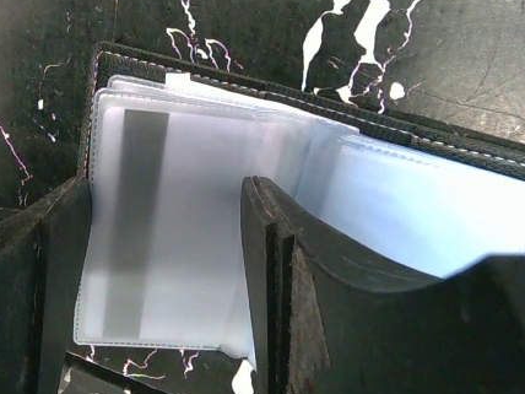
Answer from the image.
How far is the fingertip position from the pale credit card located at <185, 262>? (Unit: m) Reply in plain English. That's about 0.033 meters.
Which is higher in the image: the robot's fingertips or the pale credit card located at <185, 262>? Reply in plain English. In the image, the robot's fingertips appear higher than the pale credit card located at <185, 262>.
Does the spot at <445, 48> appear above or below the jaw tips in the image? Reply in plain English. In the image, the spot at <445, 48> is above the jaw tips.
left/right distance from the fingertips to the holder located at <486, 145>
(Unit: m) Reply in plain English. Approximately 0.088 meters to the right.
